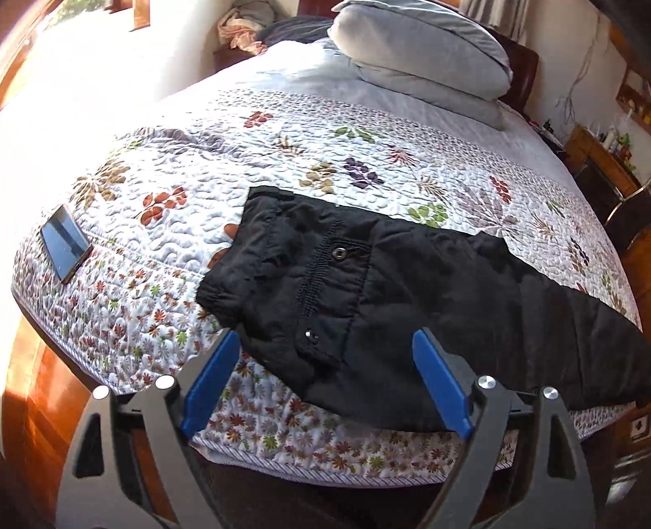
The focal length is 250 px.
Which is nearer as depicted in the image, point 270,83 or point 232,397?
point 232,397

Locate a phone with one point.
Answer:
(66, 243)

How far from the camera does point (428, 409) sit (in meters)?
0.176

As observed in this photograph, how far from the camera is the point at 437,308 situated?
0.229 m

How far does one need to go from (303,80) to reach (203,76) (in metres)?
1.118

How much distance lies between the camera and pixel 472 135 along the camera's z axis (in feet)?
2.194

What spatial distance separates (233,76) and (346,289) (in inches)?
35.48

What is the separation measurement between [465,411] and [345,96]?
0.823m

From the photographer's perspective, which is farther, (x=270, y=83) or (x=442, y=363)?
(x=270, y=83)

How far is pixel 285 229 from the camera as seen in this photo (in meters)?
0.233

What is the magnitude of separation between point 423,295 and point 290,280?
0.414 ft

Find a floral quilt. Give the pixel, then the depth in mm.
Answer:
[284, 133], 454 mm

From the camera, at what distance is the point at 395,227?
25.7cm

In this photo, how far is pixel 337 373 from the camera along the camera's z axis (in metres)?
0.184

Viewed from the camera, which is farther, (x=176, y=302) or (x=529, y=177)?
(x=529, y=177)

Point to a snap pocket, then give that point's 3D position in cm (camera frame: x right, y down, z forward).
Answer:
[337,280], at (1.0, 1.4, 21.9)

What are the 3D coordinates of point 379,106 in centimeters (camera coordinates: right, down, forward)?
(16.5, -48.6, 65.3)

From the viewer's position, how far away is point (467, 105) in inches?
28.23

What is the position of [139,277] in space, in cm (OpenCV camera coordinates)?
(-20.6, 1.4, 22.4)

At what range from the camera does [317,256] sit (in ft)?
0.750
